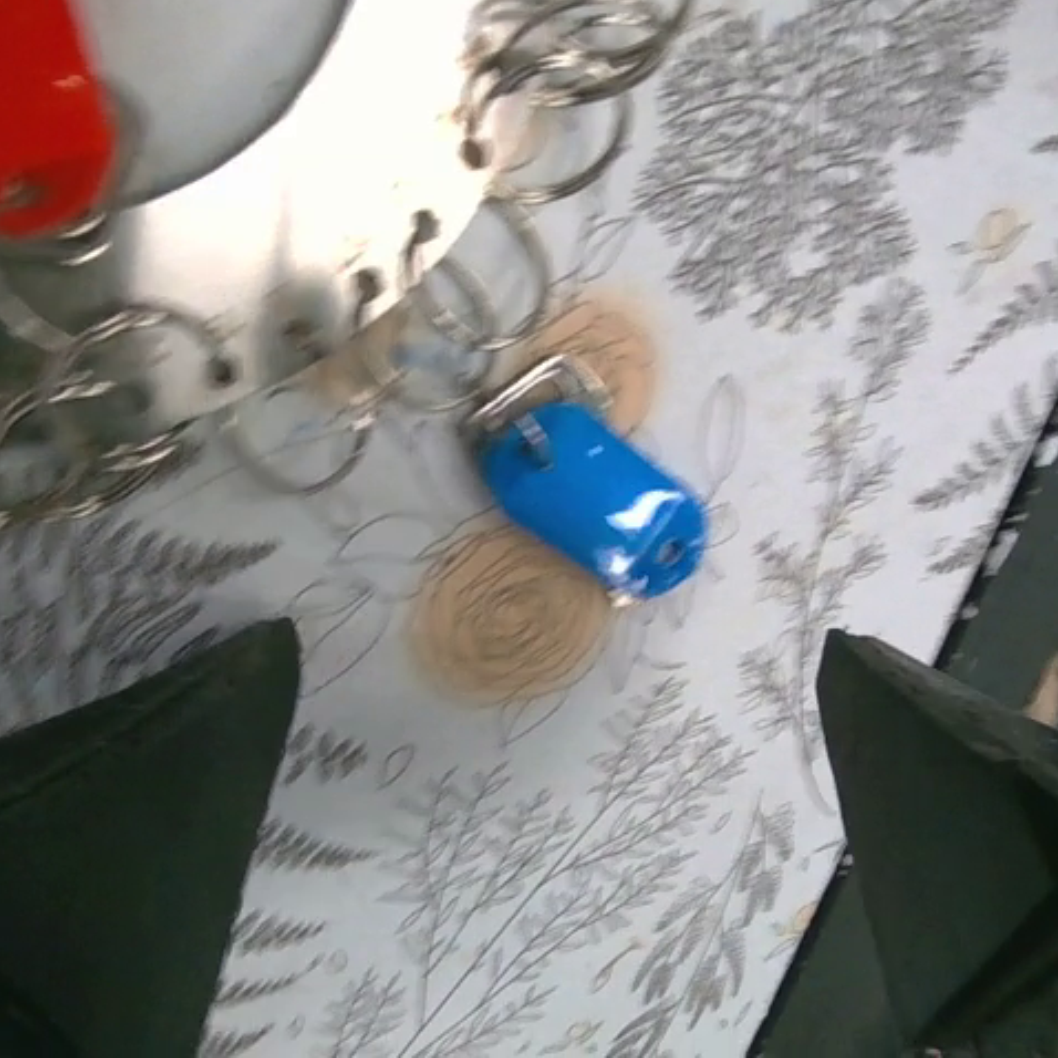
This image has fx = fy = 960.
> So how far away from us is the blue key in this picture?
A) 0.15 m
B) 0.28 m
A
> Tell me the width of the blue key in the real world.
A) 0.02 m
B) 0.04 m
A
